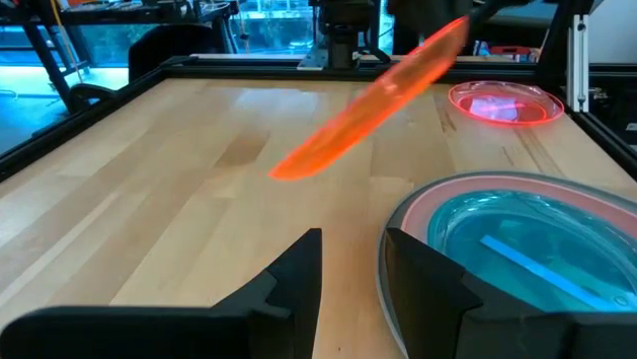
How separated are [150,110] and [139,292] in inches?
15.15

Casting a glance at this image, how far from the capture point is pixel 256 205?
0.339 metres

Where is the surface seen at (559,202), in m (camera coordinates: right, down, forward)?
(0.200, 0.019, 0.268)

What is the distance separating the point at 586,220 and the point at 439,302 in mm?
266

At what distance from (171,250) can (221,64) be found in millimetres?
509

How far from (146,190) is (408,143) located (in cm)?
32.1

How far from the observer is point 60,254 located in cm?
29.3

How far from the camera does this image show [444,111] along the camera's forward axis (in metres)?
0.501

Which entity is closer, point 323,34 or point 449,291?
point 449,291

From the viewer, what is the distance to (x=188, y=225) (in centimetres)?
31.7

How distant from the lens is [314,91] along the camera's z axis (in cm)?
58.7

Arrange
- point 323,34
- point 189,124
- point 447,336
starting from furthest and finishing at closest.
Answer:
point 323,34, point 189,124, point 447,336

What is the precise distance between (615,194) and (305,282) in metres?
0.401

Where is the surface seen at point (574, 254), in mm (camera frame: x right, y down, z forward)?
(192, 56, 240)

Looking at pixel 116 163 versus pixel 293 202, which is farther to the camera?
pixel 116 163

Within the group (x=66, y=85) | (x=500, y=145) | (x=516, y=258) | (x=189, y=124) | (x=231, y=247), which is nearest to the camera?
(x=516, y=258)

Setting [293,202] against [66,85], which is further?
[66,85]

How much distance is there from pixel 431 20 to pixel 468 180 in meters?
0.134

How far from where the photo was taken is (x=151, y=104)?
0.567 metres

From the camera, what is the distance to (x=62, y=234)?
1.027 feet

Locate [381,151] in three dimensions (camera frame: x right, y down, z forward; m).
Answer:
(0.079, -0.035, 0.413)

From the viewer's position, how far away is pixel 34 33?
244.8 centimetres

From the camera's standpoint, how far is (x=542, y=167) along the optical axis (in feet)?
1.215
